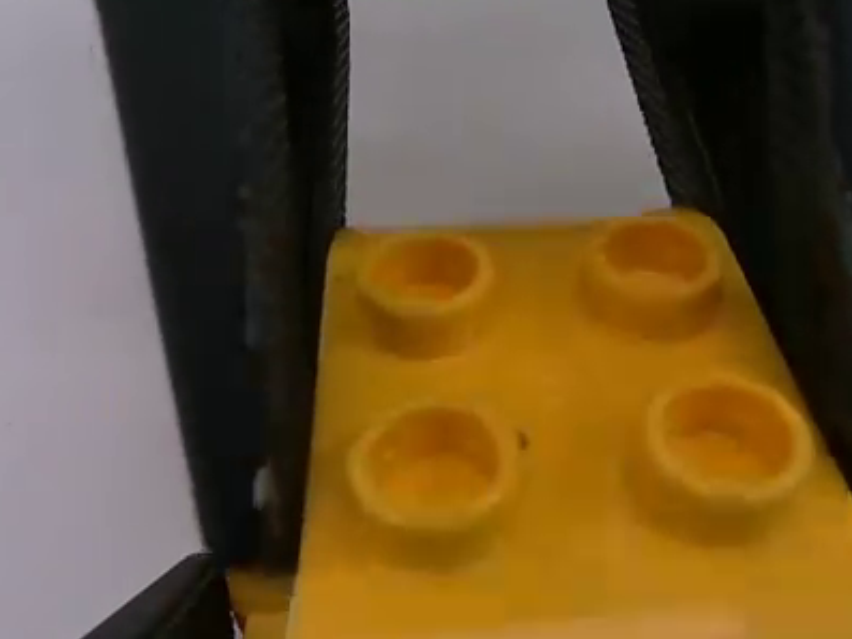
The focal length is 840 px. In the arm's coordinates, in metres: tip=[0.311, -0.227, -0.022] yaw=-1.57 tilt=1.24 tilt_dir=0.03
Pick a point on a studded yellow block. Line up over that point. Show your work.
Studded yellow block: at (580, 479)
Going straight down, the gripper lands at: (492, 597)
Gap right in the image ≈ 0.010 m
Gap up in the image ≈ -0.015 m, after correcting for the viewing angle (in raw pixels, the point is above the landing spot)
Image right, in the arm's axes = (cos(yaw), sin(yaw)) = (cos(-1.57), sin(-1.57)) = (0.001, -1.000)
Image up, in the arm's axes = (-sin(yaw), cos(yaw)) = (1.000, 0.001)
Move = gap right × image right + gap up × image up = 0.010 × (0.001, -1.000) + (-0.015) × (1.000, 0.001) = (-0.015, -0.010) m
Target = tip + move = (0.311, -0.227) + (-0.015, -0.010) = (0.296, -0.237) m
Length of the move = √((-0.015)² + (-0.010)²) = 0.018 m
Lined up already (within 0.02 m)? 0.018 < 0.02, so yes
